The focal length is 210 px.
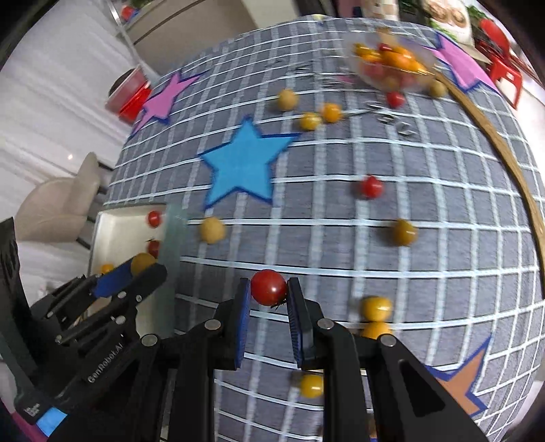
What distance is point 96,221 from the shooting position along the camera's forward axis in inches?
10.89

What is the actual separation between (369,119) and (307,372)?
0.254 metres

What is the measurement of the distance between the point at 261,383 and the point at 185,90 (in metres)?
0.494

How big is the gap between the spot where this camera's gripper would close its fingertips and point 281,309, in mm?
53

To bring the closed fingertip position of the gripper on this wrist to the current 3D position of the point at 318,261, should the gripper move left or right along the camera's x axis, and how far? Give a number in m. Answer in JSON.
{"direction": "right", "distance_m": 0.042}

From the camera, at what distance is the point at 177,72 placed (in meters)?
0.382

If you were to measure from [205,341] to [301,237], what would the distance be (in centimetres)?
13.1

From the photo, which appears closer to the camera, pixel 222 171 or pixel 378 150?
pixel 378 150

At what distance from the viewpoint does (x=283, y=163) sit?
0.206m

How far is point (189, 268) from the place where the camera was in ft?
0.708

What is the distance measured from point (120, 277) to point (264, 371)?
0.154 m

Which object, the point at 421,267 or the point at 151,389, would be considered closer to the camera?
the point at 151,389

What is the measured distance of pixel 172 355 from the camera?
0.062 meters

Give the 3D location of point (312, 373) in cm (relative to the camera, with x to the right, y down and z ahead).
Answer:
(3.8, 12.0, 14.5)

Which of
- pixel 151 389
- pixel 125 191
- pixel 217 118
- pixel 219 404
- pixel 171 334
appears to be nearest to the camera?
pixel 151 389

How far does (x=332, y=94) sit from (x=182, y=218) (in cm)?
23.1

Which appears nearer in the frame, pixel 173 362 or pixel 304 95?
pixel 173 362

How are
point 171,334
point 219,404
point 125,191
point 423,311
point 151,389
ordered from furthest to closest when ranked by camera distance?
point 125,191, point 171,334, point 219,404, point 423,311, point 151,389

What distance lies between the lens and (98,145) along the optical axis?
3.595 feet

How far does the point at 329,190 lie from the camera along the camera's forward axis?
0.181 meters

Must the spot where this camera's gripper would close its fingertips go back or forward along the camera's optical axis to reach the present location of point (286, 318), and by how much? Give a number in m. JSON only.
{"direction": "forward", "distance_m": 0.038}

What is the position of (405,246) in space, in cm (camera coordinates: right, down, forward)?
(10.8, 1.1, 13.8)

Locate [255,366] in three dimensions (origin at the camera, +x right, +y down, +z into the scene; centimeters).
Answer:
(-1.1, 12.4, 16.5)

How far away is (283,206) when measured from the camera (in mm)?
194

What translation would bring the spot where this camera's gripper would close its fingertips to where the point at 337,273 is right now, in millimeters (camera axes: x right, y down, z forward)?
(56, -3, 33)

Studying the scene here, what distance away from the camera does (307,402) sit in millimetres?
139

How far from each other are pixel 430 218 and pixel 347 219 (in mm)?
78
